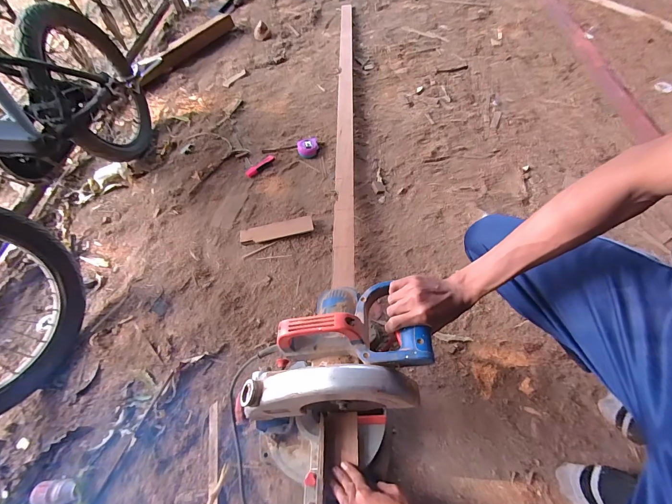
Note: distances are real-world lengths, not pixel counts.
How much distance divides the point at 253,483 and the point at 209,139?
102.9 cm

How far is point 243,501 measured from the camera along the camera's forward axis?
0.579m

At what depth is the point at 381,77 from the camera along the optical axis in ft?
4.277

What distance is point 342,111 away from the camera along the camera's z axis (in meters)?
1.161

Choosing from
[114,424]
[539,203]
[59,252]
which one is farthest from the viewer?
[539,203]

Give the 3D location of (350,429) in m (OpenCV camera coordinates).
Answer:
(0.027, 0.321, 0.596)

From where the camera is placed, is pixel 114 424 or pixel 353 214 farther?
pixel 353 214

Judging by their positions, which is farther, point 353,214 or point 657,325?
point 353,214

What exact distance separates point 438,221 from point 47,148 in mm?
1006

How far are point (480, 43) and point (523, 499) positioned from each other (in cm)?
156.4

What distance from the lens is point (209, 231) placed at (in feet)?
3.115

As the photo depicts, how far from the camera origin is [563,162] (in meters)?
0.974

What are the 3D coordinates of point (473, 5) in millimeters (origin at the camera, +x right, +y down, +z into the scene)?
(640, -1147, 1514)

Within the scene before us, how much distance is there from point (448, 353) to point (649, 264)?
0.370 metres

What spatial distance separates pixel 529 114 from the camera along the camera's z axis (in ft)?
3.638

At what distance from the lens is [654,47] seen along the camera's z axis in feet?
3.877

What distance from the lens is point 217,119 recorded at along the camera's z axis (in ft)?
4.026

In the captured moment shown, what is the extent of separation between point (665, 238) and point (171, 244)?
4.276 feet

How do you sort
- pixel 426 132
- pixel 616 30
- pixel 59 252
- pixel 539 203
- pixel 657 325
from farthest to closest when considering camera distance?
1. pixel 616 30
2. pixel 426 132
3. pixel 539 203
4. pixel 59 252
5. pixel 657 325

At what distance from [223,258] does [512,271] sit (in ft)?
2.313

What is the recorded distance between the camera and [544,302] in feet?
1.707

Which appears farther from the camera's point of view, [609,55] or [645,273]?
[609,55]

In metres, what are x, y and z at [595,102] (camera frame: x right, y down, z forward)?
(0.872, -0.504, 1.087)
